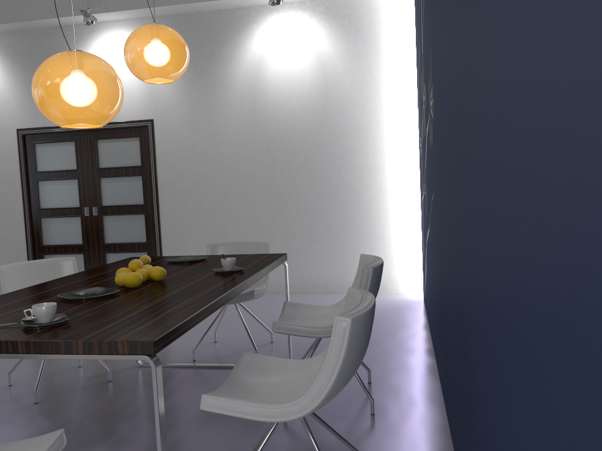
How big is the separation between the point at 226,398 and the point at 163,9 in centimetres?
519

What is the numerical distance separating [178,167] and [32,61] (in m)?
2.20

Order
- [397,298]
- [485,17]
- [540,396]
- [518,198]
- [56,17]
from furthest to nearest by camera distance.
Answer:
[56,17], [397,298], [485,17], [518,198], [540,396]

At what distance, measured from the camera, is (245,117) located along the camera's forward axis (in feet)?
20.2

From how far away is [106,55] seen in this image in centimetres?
638

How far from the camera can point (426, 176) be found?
14.0 feet

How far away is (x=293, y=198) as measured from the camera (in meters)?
6.14

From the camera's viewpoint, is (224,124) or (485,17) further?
(224,124)

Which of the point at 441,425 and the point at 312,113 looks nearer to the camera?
the point at 441,425

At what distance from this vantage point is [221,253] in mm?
4383

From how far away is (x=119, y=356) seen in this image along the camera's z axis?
5.65ft

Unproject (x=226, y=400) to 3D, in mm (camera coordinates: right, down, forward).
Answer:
(-258, 608, 1920)

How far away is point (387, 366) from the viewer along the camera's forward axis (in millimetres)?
3678

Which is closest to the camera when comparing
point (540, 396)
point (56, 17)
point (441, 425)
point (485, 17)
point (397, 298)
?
point (540, 396)

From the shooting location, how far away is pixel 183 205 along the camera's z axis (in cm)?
637

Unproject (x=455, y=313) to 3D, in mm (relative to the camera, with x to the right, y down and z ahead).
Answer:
(620, 355, 2216)

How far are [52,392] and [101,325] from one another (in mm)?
1919

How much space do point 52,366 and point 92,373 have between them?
0.42 metres

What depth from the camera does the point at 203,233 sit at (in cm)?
635

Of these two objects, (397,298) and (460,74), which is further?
(397,298)

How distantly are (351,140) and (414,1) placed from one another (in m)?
1.57

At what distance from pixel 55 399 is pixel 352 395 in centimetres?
181

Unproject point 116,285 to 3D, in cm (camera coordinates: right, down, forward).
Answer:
(-91, 30, 273)
